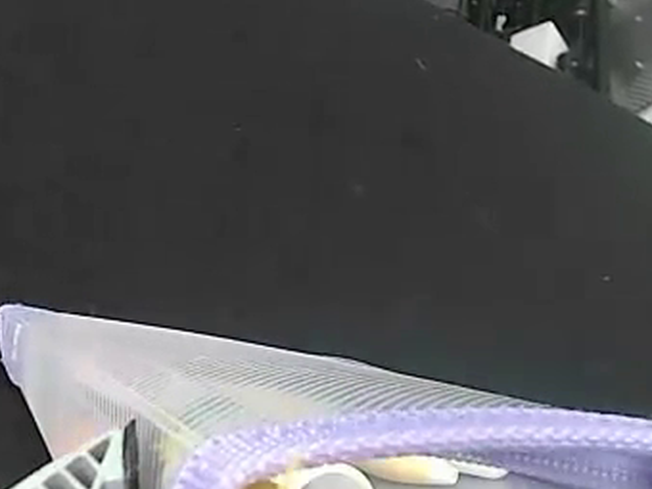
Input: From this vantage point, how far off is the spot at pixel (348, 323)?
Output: Approx. 13.3 inches
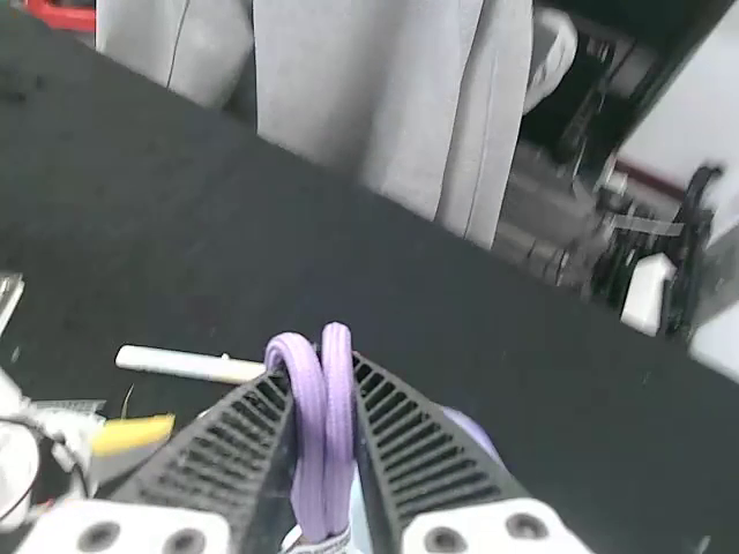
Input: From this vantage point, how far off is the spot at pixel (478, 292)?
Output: Approx. 18.8 inches
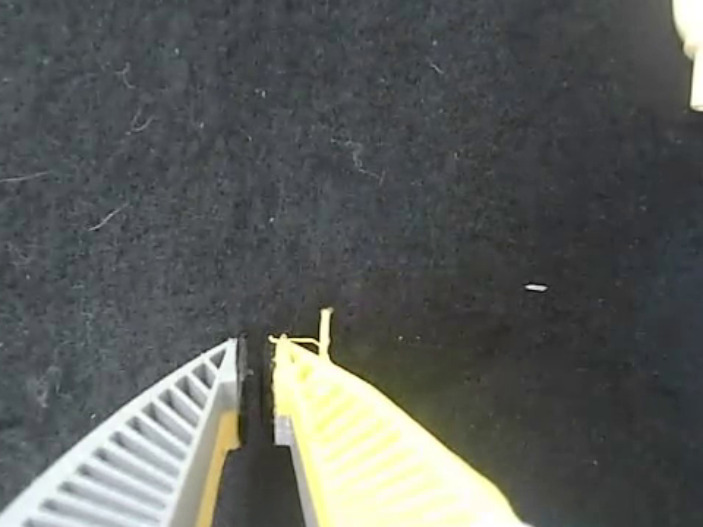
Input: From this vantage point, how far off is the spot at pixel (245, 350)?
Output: Approx. 5.2 inches
